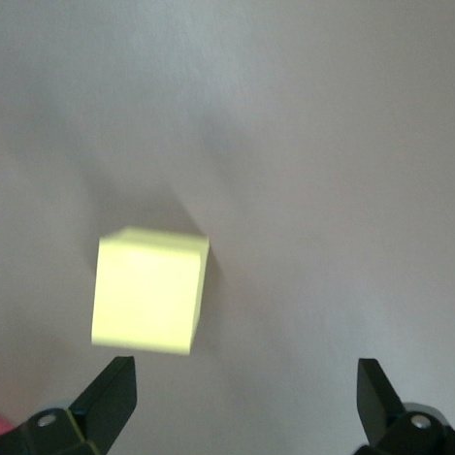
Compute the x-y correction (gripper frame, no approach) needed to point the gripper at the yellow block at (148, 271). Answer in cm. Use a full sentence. The in-plane displacement from the gripper axis to the yellow block at (148, 271) amounts to 6.2 centimeters to the left and 3.6 centimeters up.
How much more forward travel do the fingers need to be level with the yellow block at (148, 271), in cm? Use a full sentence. The approach depth from the fingertips to the yellow block at (148, 271) is about 6.3 centimeters.
